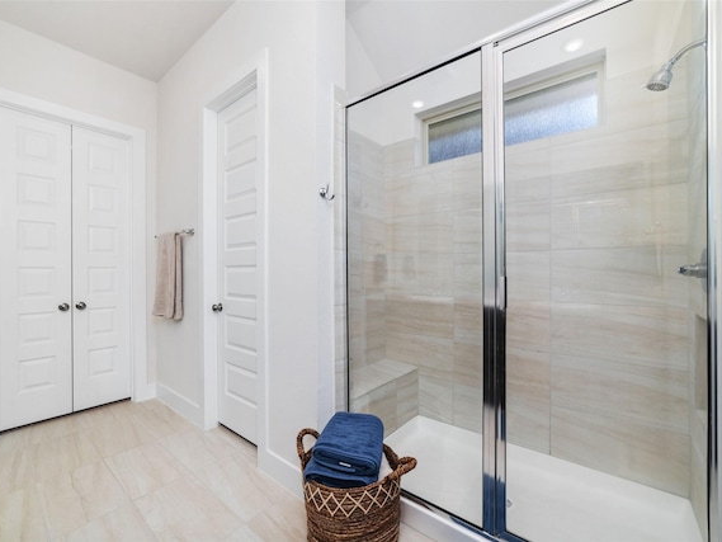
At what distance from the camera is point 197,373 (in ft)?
7.72

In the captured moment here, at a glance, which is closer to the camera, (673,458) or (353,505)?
(353,505)

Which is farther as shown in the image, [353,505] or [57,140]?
[57,140]

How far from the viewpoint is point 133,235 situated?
2.75m

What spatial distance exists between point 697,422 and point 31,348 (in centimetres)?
376

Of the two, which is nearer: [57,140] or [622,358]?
[622,358]

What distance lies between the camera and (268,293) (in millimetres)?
1764

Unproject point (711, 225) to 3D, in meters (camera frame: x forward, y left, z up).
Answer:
(0.91, -0.99, 0.13)

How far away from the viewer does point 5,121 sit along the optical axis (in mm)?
2225

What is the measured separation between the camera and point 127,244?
108 inches

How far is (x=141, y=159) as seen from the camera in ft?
9.11

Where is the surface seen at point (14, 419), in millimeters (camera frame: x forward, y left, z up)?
(2261, 2347, -1008)

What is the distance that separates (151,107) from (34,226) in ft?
4.27

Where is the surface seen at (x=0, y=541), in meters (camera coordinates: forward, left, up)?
(1.33, 1.44, -1.08)

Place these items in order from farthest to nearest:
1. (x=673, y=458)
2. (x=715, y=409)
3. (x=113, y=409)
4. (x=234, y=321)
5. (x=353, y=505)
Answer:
(x=113, y=409) > (x=234, y=321) > (x=673, y=458) > (x=353, y=505) > (x=715, y=409)

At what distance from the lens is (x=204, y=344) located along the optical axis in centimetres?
228

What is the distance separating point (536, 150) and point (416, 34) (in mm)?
1105

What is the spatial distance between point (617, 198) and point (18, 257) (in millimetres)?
3608

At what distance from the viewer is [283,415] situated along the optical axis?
5.52ft

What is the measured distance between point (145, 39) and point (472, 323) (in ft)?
9.65

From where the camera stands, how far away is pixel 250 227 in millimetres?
2058

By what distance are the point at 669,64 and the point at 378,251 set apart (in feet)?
4.80

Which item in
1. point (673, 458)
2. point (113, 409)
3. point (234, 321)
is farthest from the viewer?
point (113, 409)
